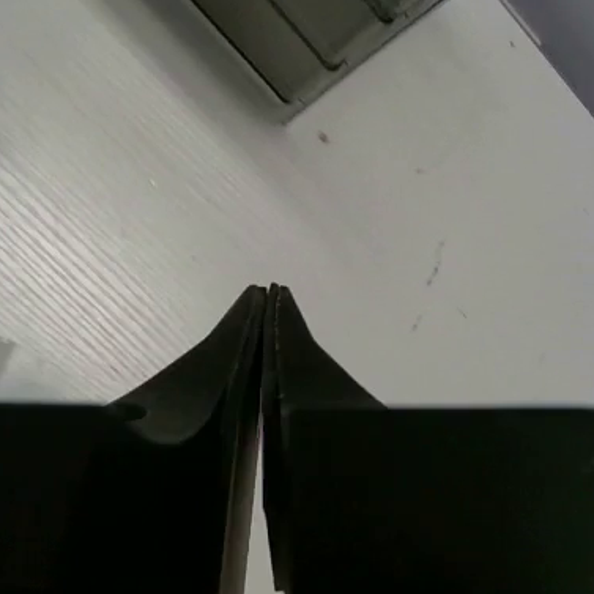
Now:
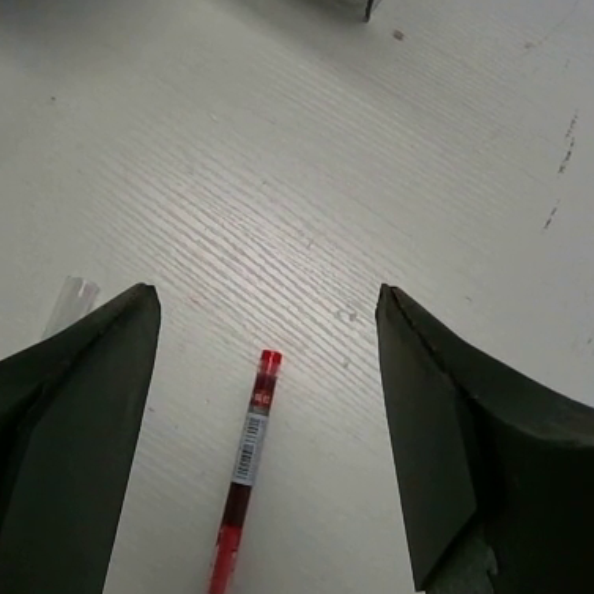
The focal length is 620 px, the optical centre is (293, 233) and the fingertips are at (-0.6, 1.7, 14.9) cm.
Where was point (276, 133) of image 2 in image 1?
[207, 211]
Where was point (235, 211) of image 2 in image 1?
[163, 283]
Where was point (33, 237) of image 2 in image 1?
out of view
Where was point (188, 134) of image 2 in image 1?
[124, 194]
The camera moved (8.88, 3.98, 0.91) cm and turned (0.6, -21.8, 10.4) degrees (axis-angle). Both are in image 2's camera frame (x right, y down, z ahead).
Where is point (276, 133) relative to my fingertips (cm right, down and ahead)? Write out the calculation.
Match in image 1: (207, 211)
Lens distortion: small
Without the rotation = (207, 211) rotated by (-0.6, 21.8, -10.4) degrees = (443, 211)
Disparity in x = 443 - 276 = 167 px
Pixels from centre = 443 - 293 = 150 px
Depth = (focal length · move right - pixels from centre · move ahead) / disparity = (620 · 8.88 - 150 · 0.91) / 167 = (5505.6 - 136.5) / 167 = 5369.1 / 167 = 32.2 cm
Right of the camera = (x - centre x) · depth / focal length = (276 - 293) · 32.2 / 620 = -0.9 cm
Down from the camera = (y - centre y) · depth / focal length = (133 - 233) · 32.2 / 620 = -5.2 cm
From the fingertips = (right, down, depth) - fingertips = (-0.9, -5.2, 32.2) - (-0.6, 1.7, 14.9) = (-0.3, -6.9, 17.3) cm
Between the fingers? no
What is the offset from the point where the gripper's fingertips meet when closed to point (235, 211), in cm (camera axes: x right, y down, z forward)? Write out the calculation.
Match in image 1: (163, 283)
Lens distortion: small
Without the rotation = (163, 283) rotated by (-0.6, 21.8, -10.4) degrees = (412, 290)
Disparity in x = 412 - 235 = 177 px
Pixels from centre = 412 - 293 = 119 px
Depth = (focal length · move right - pixels from centre · move ahead) / disparity = (620 · 8.88 - 119 · 0.91) / 177 = (5505.6 - 108.29) / 177 = 5397.31 / 177 = 30.5 cm
Right of the camera = (x - centre x) · depth / focal length = (235 - 293) · 30.5 / 620 = -2.9 cm
Down from the camera = (y - centre y) · depth / focal length = (211 - 233) · 30.5 / 620 = -1.1 cm
From the fingertips = (right, down, depth) - fingertips = (-2.9, -1.1, 30.5) - (-0.6, 1.7, 14.9) = (-2.3, -2.8, 15.6) cm
Between the fingers? no
